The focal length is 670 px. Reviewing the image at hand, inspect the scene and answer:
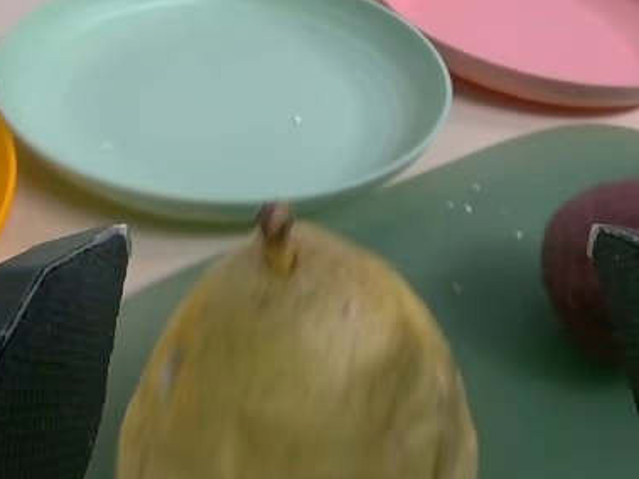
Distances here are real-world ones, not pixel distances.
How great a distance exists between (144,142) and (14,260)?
194 mm

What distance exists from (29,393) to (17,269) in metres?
0.014

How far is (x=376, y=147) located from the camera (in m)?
0.276

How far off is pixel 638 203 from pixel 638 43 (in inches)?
9.63

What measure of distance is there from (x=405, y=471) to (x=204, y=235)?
5.48 inches

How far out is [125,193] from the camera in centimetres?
22.4

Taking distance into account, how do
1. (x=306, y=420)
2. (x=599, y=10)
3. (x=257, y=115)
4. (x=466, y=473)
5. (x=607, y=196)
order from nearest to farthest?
(x=306, y=420)
(x=466, y=473)
(x=607, y=196)
(x=257, y=115)
(x=599, y=10)

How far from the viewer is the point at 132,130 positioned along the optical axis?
269 mm

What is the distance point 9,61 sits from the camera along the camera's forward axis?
279 mm

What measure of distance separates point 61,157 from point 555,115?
8.82 inches

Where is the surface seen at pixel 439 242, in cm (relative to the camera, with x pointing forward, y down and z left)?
(23.9, 0.1, -4.2)

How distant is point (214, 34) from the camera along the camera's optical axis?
334 mm

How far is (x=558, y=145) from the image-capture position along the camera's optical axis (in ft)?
0.972

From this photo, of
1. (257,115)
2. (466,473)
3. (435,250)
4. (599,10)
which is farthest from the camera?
(599,10)

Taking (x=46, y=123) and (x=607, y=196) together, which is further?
(x=46, y=123)

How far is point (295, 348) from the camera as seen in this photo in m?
0.103

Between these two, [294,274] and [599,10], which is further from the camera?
[599,10]

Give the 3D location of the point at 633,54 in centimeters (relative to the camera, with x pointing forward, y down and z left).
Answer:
(37.2, -10.4, -17.7)

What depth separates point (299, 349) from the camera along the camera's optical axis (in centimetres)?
10.3

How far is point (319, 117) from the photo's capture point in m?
0.292

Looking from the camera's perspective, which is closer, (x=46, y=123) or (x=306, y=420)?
(x=306, y=420)

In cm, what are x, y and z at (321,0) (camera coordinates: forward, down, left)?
(34.5, -12.6, -0.1)

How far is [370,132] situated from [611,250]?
19.4cm
